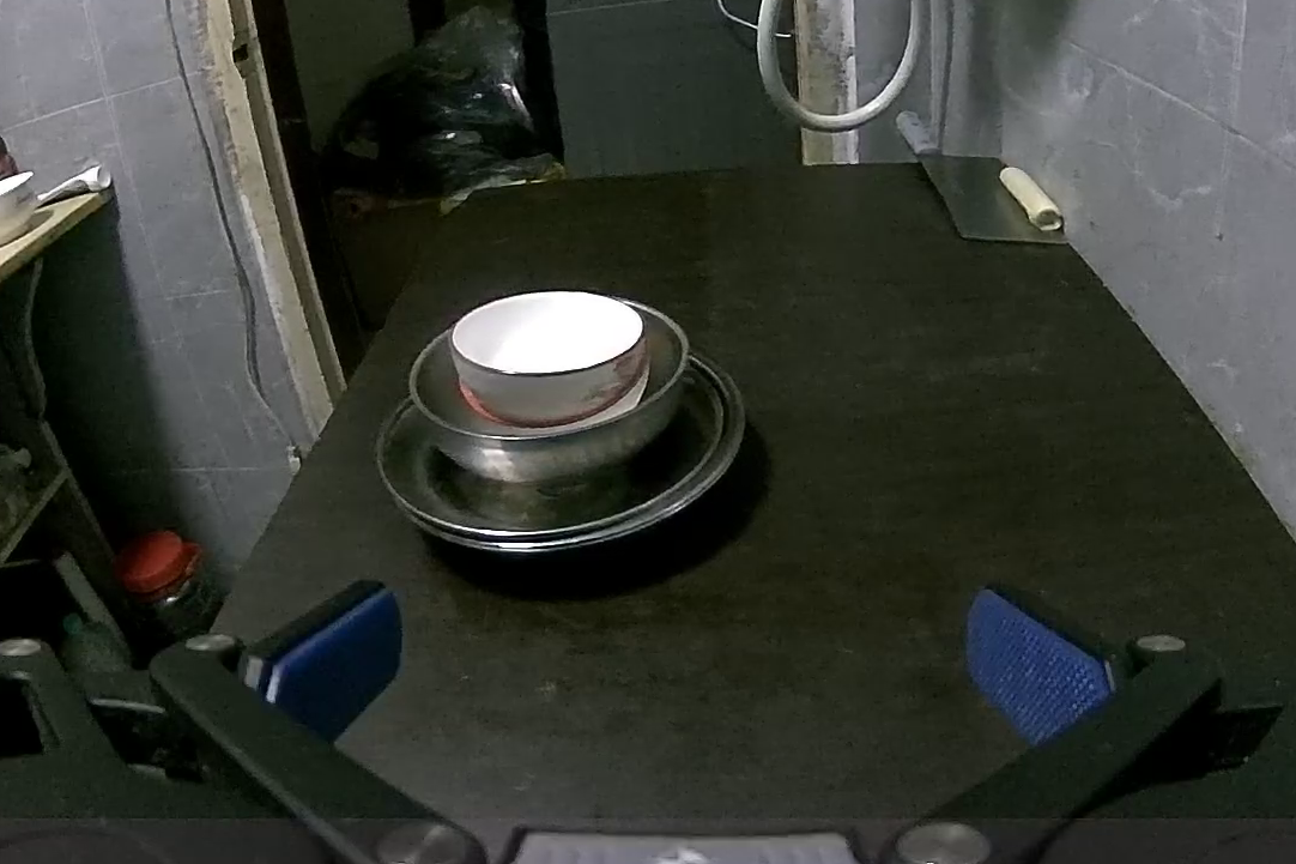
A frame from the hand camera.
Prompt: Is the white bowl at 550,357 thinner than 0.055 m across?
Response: no

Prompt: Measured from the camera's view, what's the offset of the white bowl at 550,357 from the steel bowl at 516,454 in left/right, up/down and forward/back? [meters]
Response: right 0.012 m, up 0.040 m, forward 0.012 m

